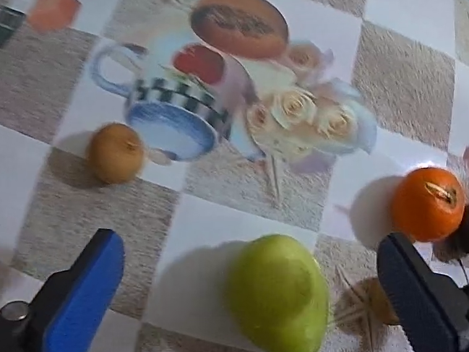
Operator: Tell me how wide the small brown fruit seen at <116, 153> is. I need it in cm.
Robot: About 2.4 centimetres.
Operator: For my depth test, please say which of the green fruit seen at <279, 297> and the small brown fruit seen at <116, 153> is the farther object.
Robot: The small brown fruit.
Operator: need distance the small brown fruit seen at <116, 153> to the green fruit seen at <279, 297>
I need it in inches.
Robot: About 3.3 inches.
